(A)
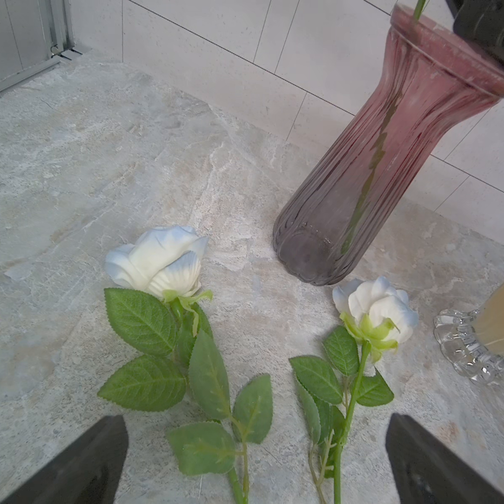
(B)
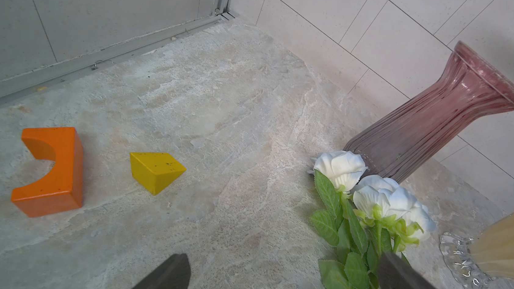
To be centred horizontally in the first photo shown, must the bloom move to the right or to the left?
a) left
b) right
b
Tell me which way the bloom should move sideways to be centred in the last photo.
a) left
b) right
a
